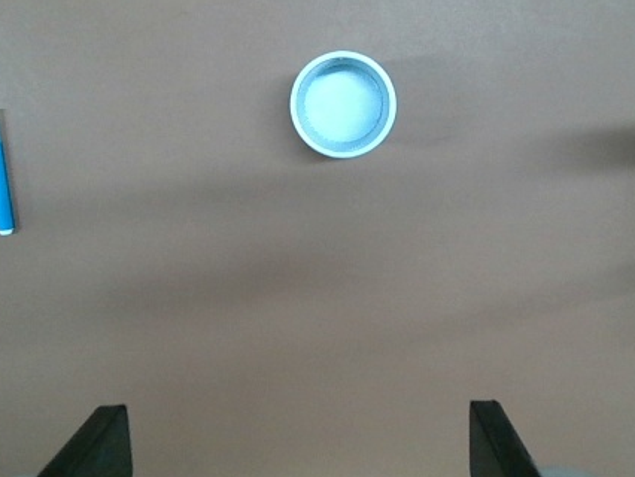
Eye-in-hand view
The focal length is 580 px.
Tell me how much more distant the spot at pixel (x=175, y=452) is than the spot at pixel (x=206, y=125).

~4.0in

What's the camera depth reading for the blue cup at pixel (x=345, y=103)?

~21.8in

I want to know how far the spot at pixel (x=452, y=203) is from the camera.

~23.5in

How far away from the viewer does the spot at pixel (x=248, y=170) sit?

~23.6in

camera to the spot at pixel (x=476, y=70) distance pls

~22.1in

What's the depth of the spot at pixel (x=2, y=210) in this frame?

~24.1in

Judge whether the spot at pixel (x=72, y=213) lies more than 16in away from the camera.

yes

